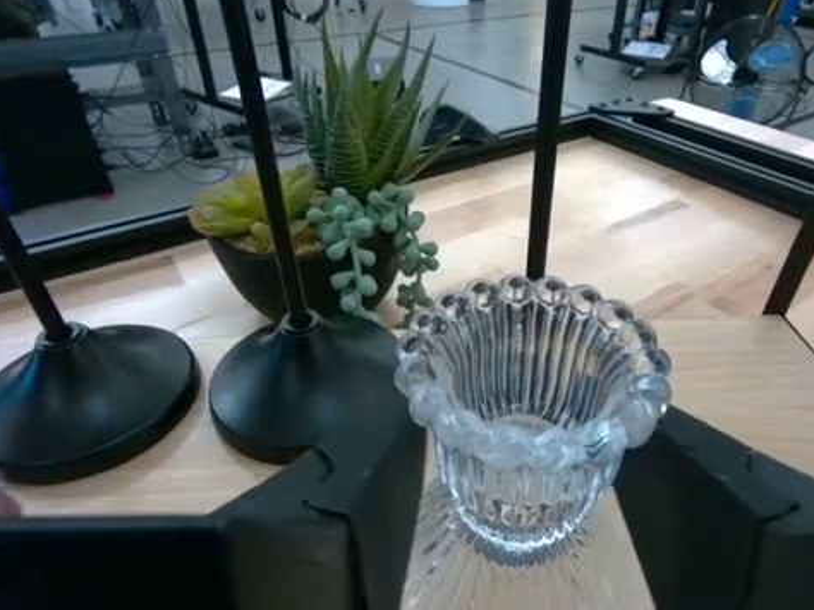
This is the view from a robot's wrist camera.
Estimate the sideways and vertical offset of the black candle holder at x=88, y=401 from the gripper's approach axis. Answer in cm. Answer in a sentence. The in-plane displacement from the gripper axis to the black candle holder at x=88, y=401 amounts to 12.9 centimeters left and 3.2 centimeters down.
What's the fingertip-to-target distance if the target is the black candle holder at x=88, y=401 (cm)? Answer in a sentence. The fingertips are 14.4 centimeters from the black candle holder at x=88, y=401.
